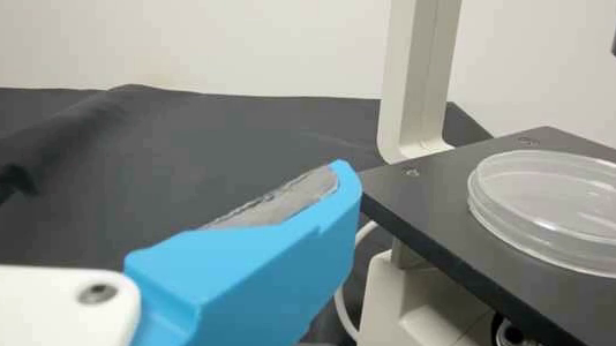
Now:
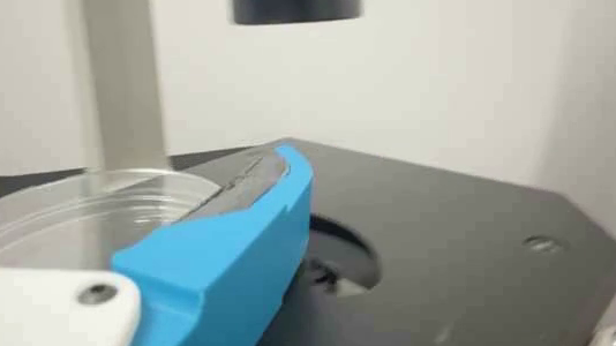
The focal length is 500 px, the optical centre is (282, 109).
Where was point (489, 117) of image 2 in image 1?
out of view
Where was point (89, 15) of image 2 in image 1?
[412, 66]
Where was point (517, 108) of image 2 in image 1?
out of view
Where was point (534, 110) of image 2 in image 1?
out of view
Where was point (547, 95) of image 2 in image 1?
out of view
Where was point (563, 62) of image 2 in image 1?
out of view
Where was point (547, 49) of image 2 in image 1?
out of view
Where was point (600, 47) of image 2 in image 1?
out of view
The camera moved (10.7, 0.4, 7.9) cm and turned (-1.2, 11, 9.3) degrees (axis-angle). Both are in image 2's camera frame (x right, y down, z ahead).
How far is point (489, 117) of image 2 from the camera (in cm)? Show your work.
Match in image 1: out of view, so can't triangulate
Estimated depth ≈ 41.0 cm
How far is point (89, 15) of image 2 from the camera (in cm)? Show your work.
Match in image 1: (412, 66)
Lens distortion: small
Without the rotation = (412, 66) rotated by (1.2, -11, -9.3) degrees = (305, 45)
Parallax in x = 305 − 89 = 216 px
Pixels from centre = 305 − 282 = 23 px
Depth = (focal length × move right − pixels from centre × move ahead) ÷ parallax = (500 × 10.7 − 23 × 7.9) ÷ 216 = (5350 − 181.7) ÷ 216 = 5168.3 ÷ 216 = 23.9 cm
